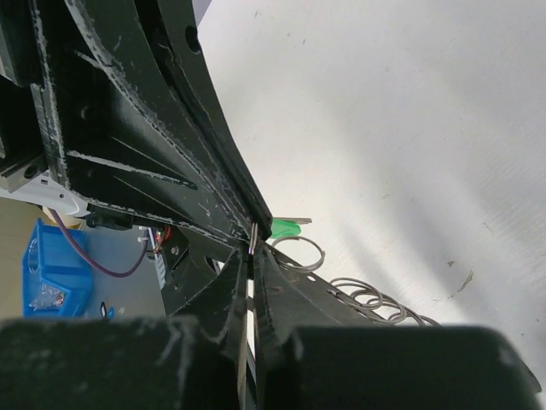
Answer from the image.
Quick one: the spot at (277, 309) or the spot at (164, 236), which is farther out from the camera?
the spot at (164, 236)
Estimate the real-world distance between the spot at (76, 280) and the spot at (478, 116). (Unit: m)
approximately 0.835m
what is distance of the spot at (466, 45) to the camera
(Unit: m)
approximately 0.299m
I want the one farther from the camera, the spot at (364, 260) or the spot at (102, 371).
the spot at (364, 260)
